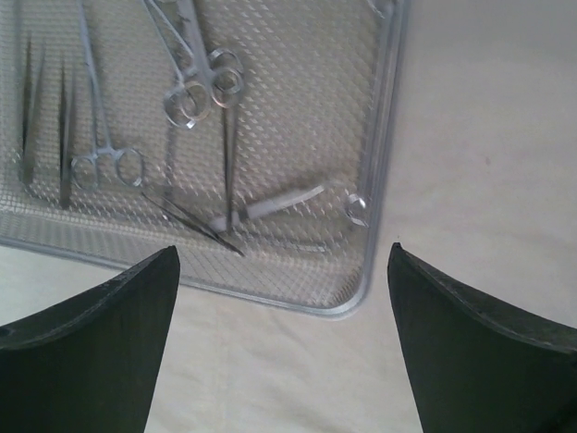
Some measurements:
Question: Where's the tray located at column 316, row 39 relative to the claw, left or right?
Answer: right

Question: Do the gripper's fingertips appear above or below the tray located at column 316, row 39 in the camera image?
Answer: below

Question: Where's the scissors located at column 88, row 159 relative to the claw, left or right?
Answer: left

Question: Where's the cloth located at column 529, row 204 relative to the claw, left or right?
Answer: right

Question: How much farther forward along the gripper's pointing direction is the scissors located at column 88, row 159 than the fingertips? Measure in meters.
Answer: 0.165 meters

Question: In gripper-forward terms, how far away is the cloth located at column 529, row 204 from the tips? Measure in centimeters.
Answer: 8.1 centimeters

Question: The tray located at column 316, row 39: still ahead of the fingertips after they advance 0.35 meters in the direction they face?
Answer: no

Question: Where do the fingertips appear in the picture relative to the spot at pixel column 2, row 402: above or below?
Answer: above

